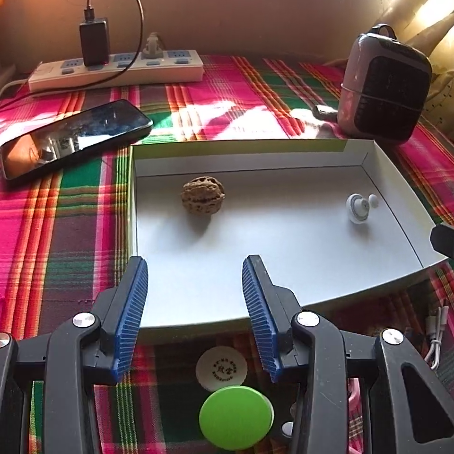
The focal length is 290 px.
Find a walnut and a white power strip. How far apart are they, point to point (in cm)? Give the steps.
Walnut: at (203, 195), depth: about 20.8 cm
White power strip: at (179, 65), depth: about 37.9 cm
Offset across the image: about 17.8 cm
Depth offset = 37.9 - 20.8 = 17.1 cm
Distance = sqrt(offset across the image^2 + depth offset^2) = sqrt(17.8^2 + 17.1^2) = 24.7 cm
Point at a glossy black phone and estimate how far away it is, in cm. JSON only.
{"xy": [76, 138], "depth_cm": 27.2}
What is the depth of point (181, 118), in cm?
31.8
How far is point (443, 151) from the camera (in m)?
0.34
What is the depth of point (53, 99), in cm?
35.5
